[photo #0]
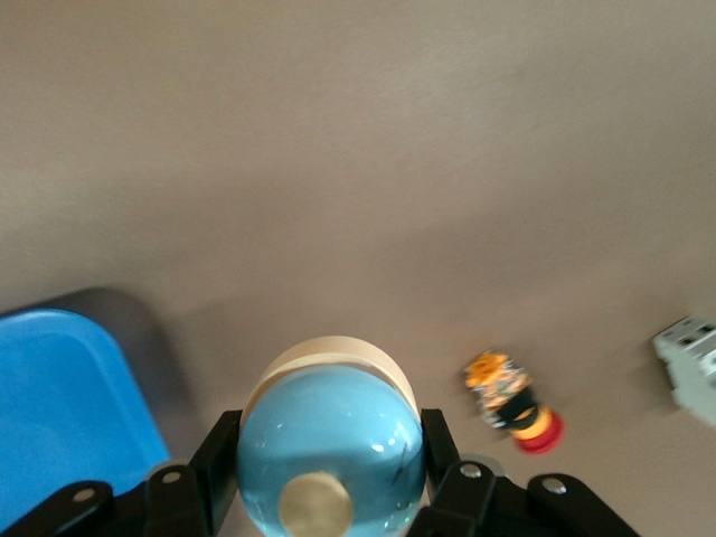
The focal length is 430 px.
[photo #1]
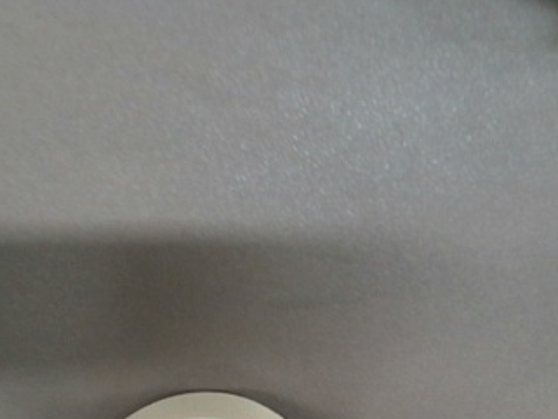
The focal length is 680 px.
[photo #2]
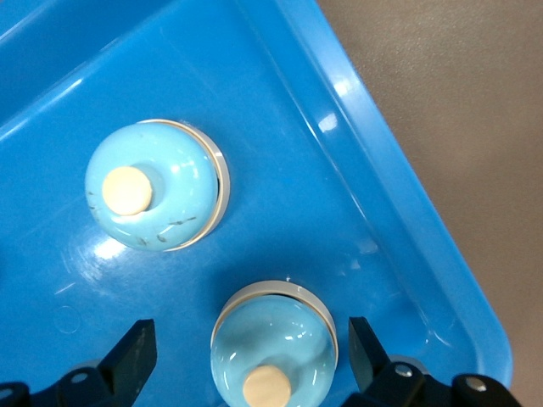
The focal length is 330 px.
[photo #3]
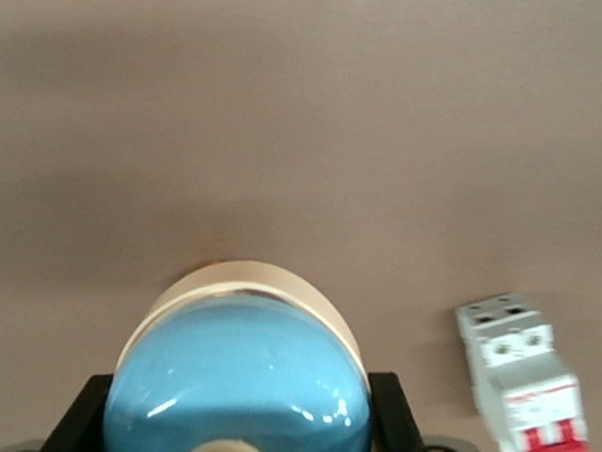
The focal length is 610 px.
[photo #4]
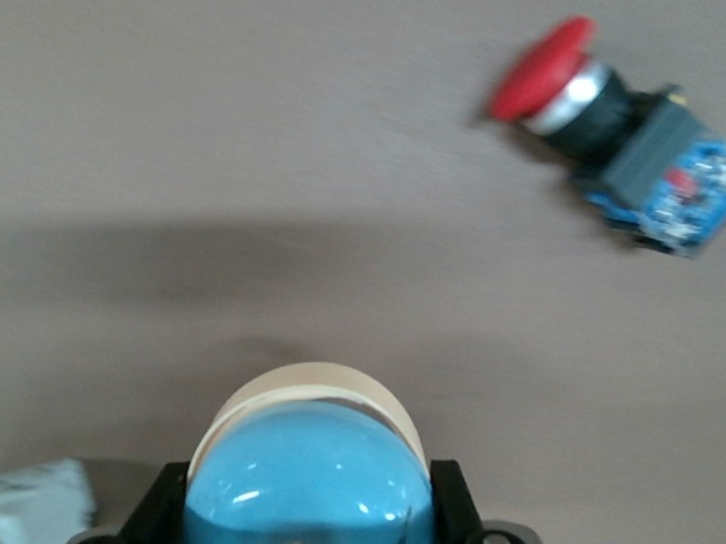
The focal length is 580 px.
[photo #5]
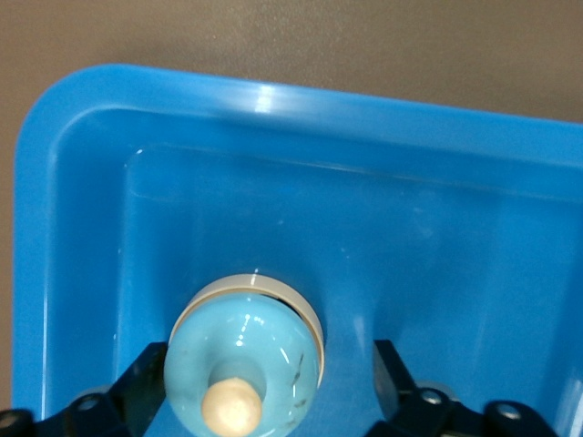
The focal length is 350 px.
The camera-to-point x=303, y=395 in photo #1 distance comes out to 5.9 inches.
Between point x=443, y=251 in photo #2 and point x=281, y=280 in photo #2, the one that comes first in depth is point x=443, y=251 in photo #2.
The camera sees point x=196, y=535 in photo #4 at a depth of 4.7 inches.
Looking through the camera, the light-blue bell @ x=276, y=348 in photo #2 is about 5.7 inches away.
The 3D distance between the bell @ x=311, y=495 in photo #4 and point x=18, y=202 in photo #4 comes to 6.0 inches.
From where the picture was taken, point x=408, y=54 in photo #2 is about 6.2 inches away.
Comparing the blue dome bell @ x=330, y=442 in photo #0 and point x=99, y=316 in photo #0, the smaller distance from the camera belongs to the blue dome bell @ x=330, y=442 in photo #0.
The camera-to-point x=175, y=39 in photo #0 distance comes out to 9.4 inches.
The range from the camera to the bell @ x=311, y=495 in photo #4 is 4.5 inches.
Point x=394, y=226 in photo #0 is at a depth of 11.3 inches.
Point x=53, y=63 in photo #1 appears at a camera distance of 5.7 inches.
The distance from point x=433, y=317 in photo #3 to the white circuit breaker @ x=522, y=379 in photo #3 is 2.5 inches.
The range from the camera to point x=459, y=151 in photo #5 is 4.5 inches.
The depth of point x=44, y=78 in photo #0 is 9.2 inches.
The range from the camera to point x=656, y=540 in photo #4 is 8.9 inches.
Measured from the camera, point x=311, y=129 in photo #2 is 6.4 inches away.
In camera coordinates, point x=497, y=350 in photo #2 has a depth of 5.4 inches.
